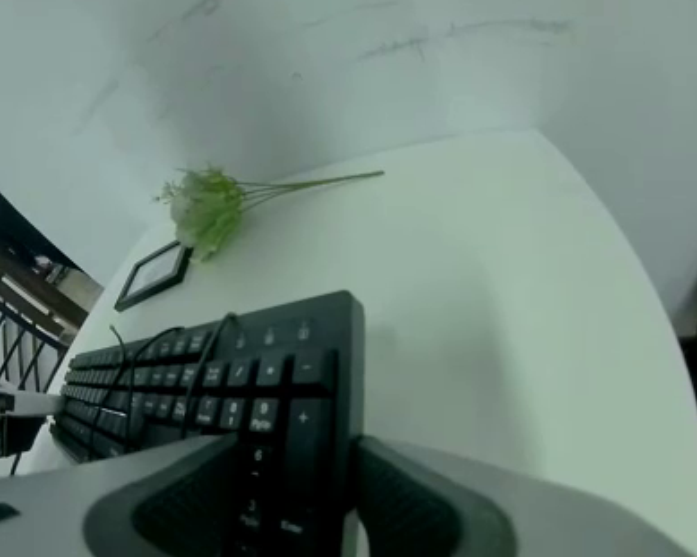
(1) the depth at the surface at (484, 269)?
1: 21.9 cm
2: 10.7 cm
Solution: 1
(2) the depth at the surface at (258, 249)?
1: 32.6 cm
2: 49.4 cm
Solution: 1
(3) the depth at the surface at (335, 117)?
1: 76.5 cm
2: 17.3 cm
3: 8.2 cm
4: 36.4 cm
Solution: 4
